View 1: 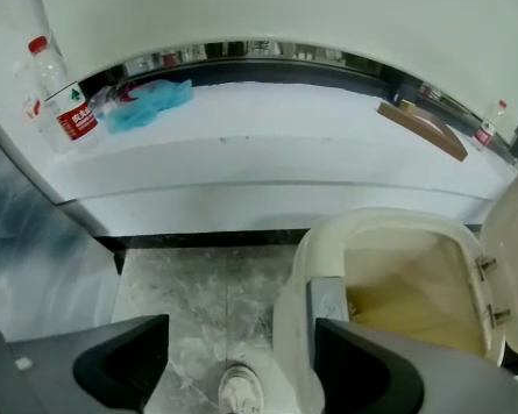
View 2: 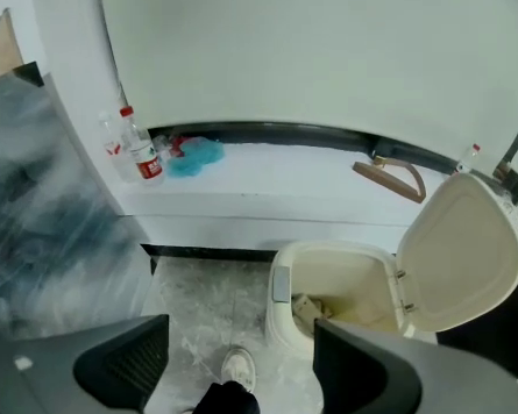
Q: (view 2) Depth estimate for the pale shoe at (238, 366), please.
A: 0.397 m
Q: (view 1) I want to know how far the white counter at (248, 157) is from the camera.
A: 0.295 m
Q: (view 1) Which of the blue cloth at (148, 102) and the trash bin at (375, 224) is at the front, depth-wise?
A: the trash bin
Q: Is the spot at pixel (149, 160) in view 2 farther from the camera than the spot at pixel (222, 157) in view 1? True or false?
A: true
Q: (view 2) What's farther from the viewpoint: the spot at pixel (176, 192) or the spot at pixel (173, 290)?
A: the spot at pixel (173, 290)
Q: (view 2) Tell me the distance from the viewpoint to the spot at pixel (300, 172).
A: 0.545 m
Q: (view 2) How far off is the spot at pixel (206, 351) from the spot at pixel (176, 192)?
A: 0.538 m
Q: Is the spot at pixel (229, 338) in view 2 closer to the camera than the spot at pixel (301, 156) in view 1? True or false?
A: false
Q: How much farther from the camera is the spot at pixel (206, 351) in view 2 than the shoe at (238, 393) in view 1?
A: 0.197 m
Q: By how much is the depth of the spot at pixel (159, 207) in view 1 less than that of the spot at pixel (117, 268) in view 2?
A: 0.067 m
